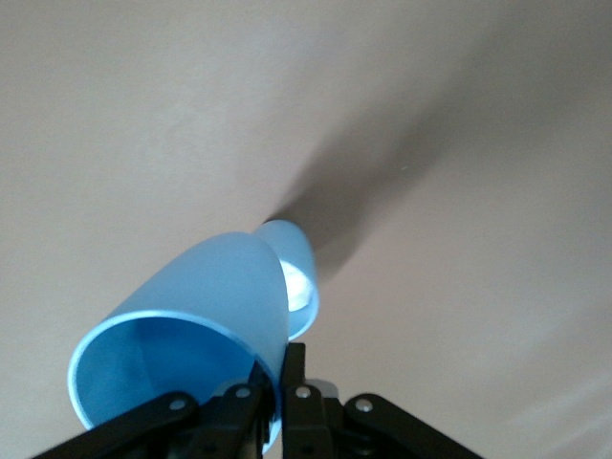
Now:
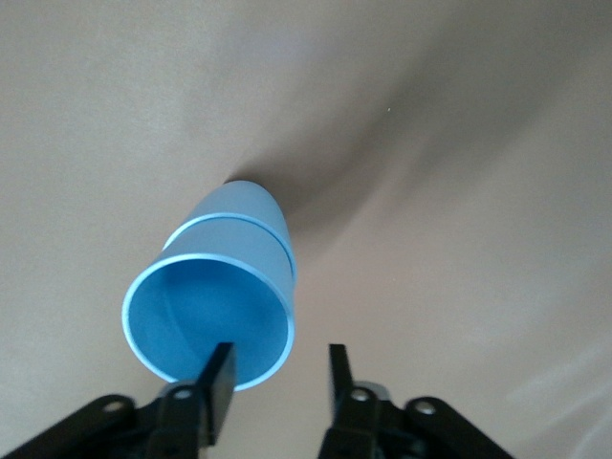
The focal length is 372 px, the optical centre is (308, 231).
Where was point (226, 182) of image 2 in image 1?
[265, 221]
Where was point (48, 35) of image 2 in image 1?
[140, 106]
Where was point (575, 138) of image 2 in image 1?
[565, 195]
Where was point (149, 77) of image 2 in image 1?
[213, 137]
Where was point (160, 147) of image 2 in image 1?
[216, 190]
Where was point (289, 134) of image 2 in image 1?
[321, 184]
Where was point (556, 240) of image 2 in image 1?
[551, 281]
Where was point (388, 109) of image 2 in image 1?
[403, 167]
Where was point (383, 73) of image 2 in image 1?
[400, 138]
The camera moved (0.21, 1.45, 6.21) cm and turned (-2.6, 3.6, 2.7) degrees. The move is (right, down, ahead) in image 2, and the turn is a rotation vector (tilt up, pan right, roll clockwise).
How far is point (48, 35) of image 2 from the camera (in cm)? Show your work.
In image 1: (140, 106)
Lens distortion: small
Corrected for the turn = (140, 106) rotated by (2.6, -3.6, -2.7) degrees = (101, 92)
Parallax in y = 92 − 35 = 57 px
Pixels from centre = 92 − 231 = -139 px
Depth = (focal length × move down − pixels from centre × move ahead) / parallax = (372 × 1.45 − (-139) × 6.21) / 57 = (539.4 − (-863.19)) / 57 = 1402.59 / 57 = 24.6 cm
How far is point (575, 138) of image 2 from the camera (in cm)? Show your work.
In image 1: (565, 195)
Lens distortion: small
Corrected for the turn = (565, 195) rotated by (2.6, -3.6, -2.7) degrees = (531, 169)
Parallax in x = 531 − 575 = -44 px
Pixels from centre = 531 − 308 = 223 px
Depth = (focal length × move right − pixels from centre × move ahead) / parallax = (372 × 0.21 − 223 × 6.21) / (-44) = (78.12 − 1384.83) / (-44) = -1306.71 / (-44) = 29.7 cm
